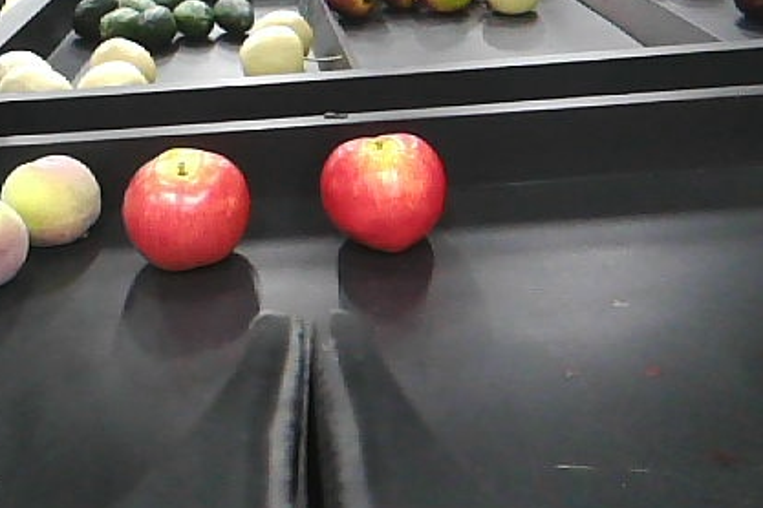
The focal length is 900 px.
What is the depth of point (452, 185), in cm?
81.4
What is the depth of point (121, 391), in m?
0.573
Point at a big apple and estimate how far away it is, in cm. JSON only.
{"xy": [185, 201], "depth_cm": 67.2}
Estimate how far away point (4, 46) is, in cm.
113.0
